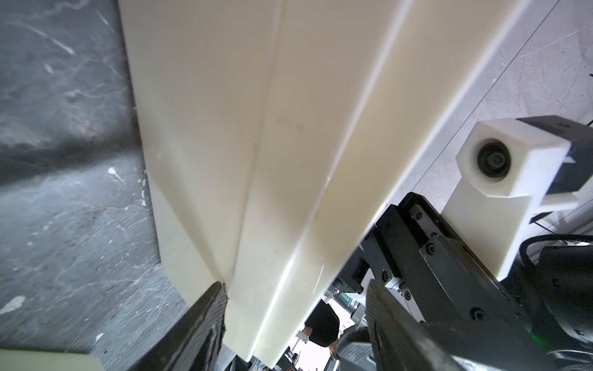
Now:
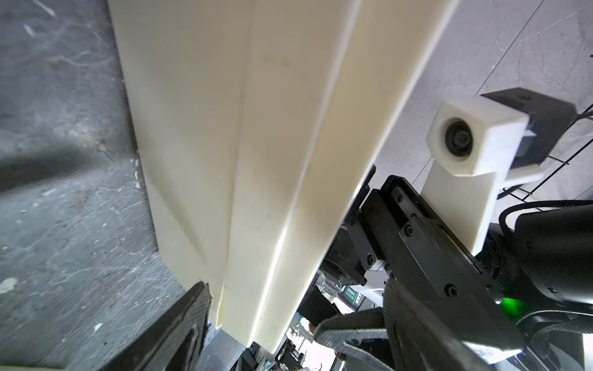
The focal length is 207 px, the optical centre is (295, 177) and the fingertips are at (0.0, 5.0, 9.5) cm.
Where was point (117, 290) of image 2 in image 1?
[119, 301]
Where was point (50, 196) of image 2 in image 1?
[60, 218]
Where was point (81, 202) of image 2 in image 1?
[89, 222]
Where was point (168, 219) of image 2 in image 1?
[174, 229]
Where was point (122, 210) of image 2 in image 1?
[127, 227]
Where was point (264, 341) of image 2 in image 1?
[264, 357]
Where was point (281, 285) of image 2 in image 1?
[284, 309]
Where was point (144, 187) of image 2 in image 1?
[150, 204]
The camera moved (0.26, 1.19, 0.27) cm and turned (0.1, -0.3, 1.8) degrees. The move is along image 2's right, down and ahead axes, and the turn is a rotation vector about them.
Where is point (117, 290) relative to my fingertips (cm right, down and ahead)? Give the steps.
Same point in image 1: (119, 301)
Lens distortion: small
Without the rotation = (119, 301) rotated by (-0.1, 0.3, -1.8) degrees = (125, 306)
Shift in y = 306 - 290 = 16 px
Pixels from centre = 306 - 177 = 129 px
Depth = (focal length * move down - pixels from centre * move ahead) / shift = (207 * 1.19 - 129 * 0.27) / 16 = (246.33 - 34.83) / 16 = 211.5 / 16 = 13.2 cm
Right of the camera: about -11.4 cm
Down from the camera: about 6.8 cm
Offset = (right, down, depth) - fingertips = (-11.4, 6.8, 13.2) - (0.0, 5.0, 9.5) = (-11.4, 1.8, 3.7) cm
Would closing now pinch that exact spot? no
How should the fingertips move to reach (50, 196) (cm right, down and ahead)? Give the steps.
Same point in image 1: (60, 218)
Lens distortion: small
Without the rotation = (60, 218) rotated by (-0.1, 0.3, -1.8) degrees = (64, 225)
Shift in y = 225 - 196 = 29 px
Pixels from centre = 225 - 177 = 48 px
Depth = (focal length * move down - pixels from centre * move ahead) / shift = (207 * 1.19 - 48 * 0.27) / 29 = (246.33 - 12.96) / 29 = 233.37 / 29 = 8.0 cm
Right of the camera = (x - centre x) * depth / focal length = (50 - 295) * 8.0 / 207 = -9.5 cm
Down from the camera = (y - centre y) * depth / focal length = (196 - 177) * 8.0 / 207 = 0.7 cm
Offset = (right, down, depth) - fingertips = (-9.5, 0.7, 8.0) - (0.0, 5.0, 9.5) = (-9.5, -4.3, -1.5) cm
Would closing now pinch that exact spot? no
